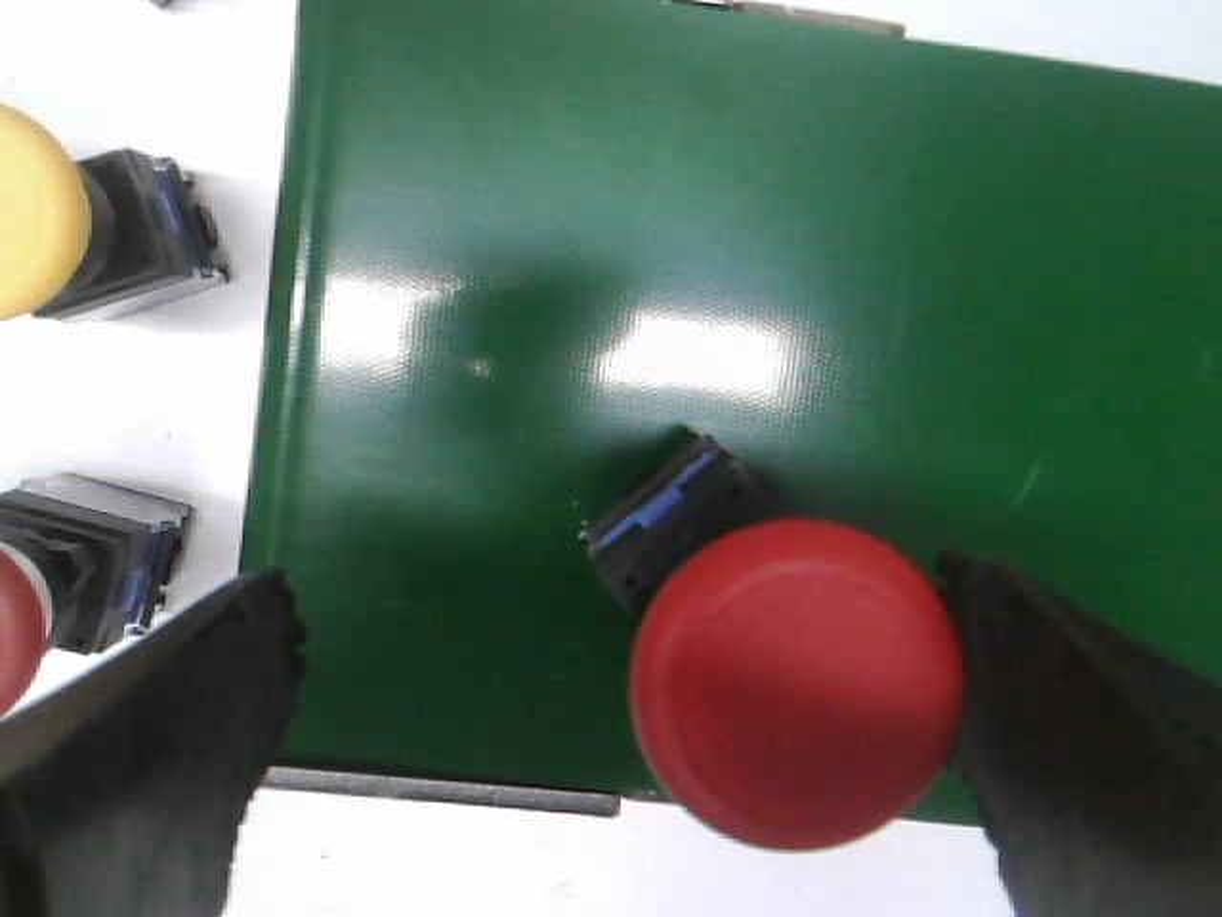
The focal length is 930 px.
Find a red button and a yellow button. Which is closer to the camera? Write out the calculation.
Red button: pixel (799, 669), depth ≈ 10.8 cm
Yellow button: pixel (44, 205), depth ≈ 16.2 cm
Comparison: 10.8 < 16.2
Closer: red button
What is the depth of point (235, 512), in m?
0.241
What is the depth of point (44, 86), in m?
0.230
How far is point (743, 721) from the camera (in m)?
0.108
